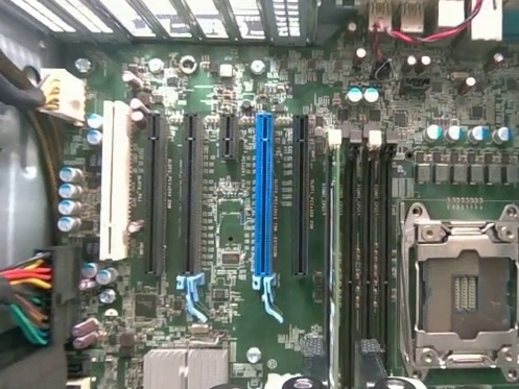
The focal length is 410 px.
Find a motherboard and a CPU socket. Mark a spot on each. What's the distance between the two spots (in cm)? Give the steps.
Motherboard: at (266, 201), depth ≈ 22.7 cm
CPU socket: at (466, 280), depth ≈ 23.6 cm
Offset across the image ≈ 12.2 cm
Depth offset = 23.6 − 22.7 = 0.9 cm
Straight-line distance = √(offset across the image² + depth offset²) = √(12.2² + 0.9²) = 12.2 cm
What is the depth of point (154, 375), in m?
0.22
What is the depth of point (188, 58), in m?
0.24
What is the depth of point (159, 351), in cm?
22.6
